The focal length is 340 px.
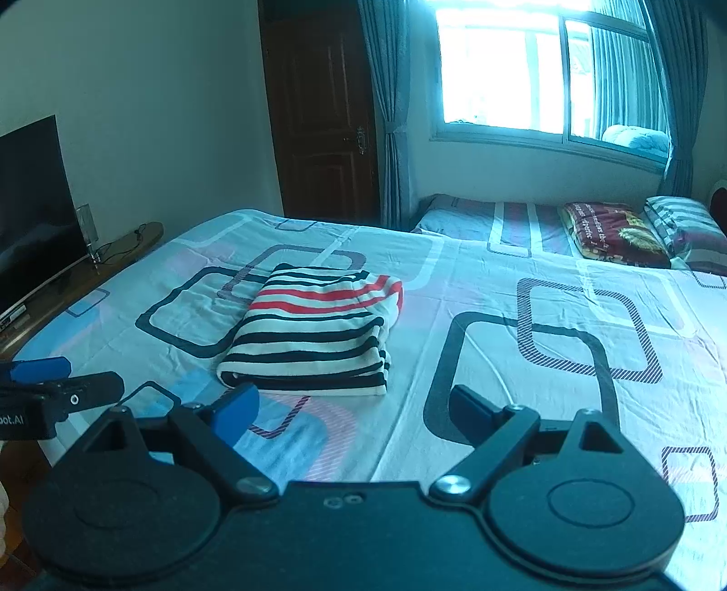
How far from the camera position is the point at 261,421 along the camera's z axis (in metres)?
0.378

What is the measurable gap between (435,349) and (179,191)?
75.42 inches

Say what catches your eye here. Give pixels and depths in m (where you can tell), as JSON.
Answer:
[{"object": "wooden shelf", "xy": [123, 255], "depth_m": 1.269}, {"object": "black flat television", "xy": [32, 214]}, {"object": "bright window", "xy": [545, 73]}, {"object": "striped pillow", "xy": [686, 227]}, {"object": "dark red printed pillow", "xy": [614, 232], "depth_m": 1.207}]

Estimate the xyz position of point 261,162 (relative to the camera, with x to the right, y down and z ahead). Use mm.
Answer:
(-739, -1137, 2295)

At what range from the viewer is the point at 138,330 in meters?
0.535

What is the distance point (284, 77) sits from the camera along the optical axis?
1.952m

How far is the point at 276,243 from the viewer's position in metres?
0.828

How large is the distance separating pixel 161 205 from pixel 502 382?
197.0 centimetres

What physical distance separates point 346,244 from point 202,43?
195.5 cm

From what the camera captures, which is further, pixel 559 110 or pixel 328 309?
pixel 559 110

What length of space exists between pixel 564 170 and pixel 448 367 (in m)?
1.921

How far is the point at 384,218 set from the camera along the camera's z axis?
211.7cm

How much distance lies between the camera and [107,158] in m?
1.236

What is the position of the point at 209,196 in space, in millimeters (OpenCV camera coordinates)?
(-989, -763, 1970)

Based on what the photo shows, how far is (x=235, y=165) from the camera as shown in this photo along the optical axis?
2091 mm

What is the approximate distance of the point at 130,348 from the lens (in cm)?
49.4

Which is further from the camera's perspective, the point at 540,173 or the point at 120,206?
the point at 540,173
